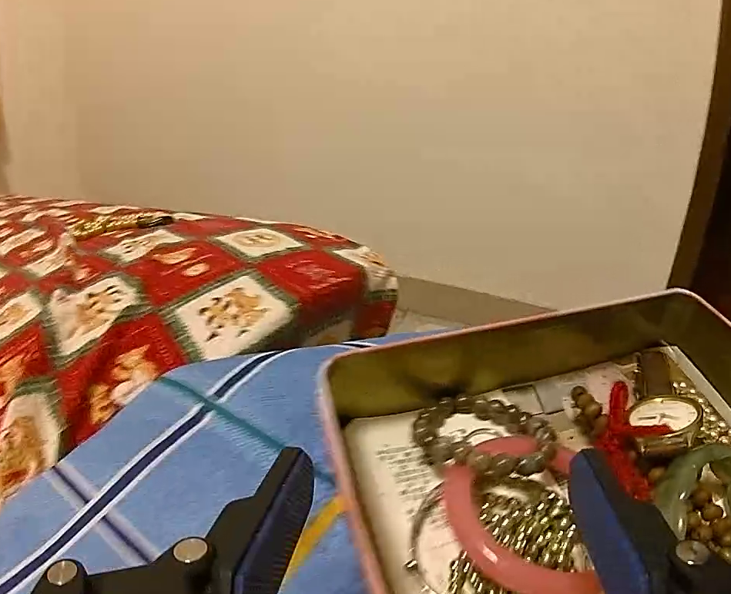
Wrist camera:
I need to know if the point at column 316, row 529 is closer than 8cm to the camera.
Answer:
nope
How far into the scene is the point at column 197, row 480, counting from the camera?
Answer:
Its depth is about 18.0cm.
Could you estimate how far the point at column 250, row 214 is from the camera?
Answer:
155.9cm.
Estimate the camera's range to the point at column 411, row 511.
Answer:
I'd estimate 16.8cm.
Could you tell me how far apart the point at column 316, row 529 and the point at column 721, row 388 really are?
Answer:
It's about 21.2cm.
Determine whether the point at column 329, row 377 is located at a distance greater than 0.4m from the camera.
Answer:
nope
